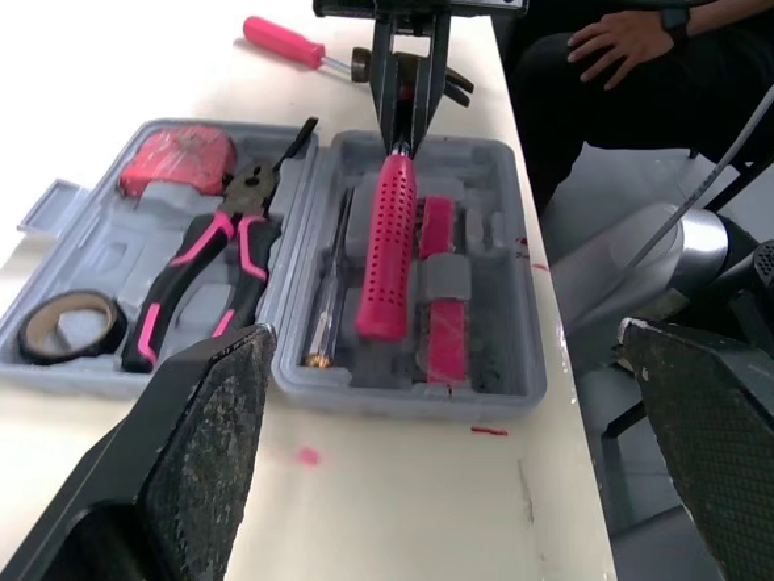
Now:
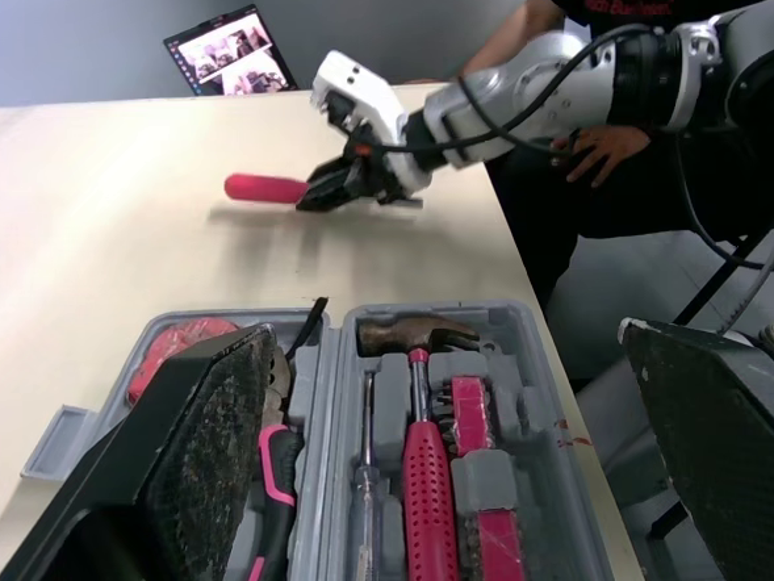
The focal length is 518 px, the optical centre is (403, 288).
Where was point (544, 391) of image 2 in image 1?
[512, 216]
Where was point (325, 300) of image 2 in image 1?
[315, 121]
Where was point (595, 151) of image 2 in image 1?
[614, 51]
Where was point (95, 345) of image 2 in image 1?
[90, 141]
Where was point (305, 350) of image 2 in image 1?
[291, 162]
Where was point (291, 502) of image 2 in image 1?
[263, 276]
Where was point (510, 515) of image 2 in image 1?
[461, 305]
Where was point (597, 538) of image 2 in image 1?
[535, 329]
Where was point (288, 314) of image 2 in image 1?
[278, 133]
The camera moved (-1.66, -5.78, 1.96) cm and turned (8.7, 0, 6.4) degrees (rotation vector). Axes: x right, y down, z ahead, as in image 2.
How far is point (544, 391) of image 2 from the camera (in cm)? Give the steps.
In image 1: (512, 216)
Lens distortion: small
With the camera's turn undone = (512, 216) rotated by (-8.7, 0, -6.4) degrees = (507, 283)
Shift in y = 283 - 391 = -108 px
Pixels from centre = 283 - 288 = -5 px
Depth = (focal length · move down - pixels from centre · move ahead) / shift = (518 · (-5.78) - (-5) · 1.96) / (-108) = (-2994.04 - (-9.8)) / (-108) = -2984.24 / (-108) = 27.6 cm
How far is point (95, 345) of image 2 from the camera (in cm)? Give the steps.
In image 1: (90, 141)
Lens distortion: small
With the camera's turn undone = (90, 141) rotated by (-8.7, 0, -6.4) degrees = (88, 257)
Shift in y = 257 - 345 = -88 px
Pixels from centre = 257 - 288 = -31 px
Depth = (focal length · move down - pixels from centre · move ahead) / shift = (518 · (-5.78) - (-31) · 1.96) / (-88) = (-2994.04 - (-60.76)) / (-88) = -2933.28 / (-88) = 33.3 cm
